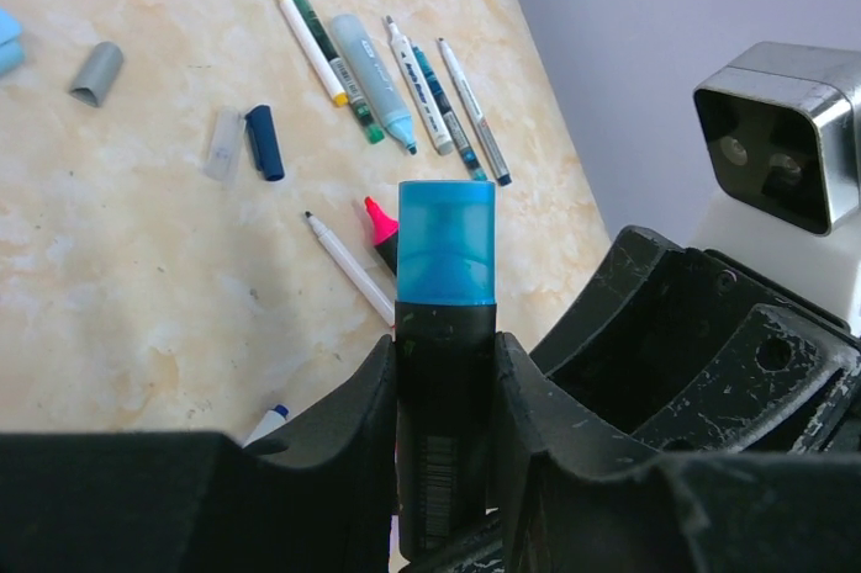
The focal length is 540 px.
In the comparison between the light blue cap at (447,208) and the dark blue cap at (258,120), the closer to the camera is the light blue cap.
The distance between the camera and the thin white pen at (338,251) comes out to 30.6 cm.
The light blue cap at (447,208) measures 2.5 cm across.
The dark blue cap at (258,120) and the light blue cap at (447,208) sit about 19.9 cm from each other.
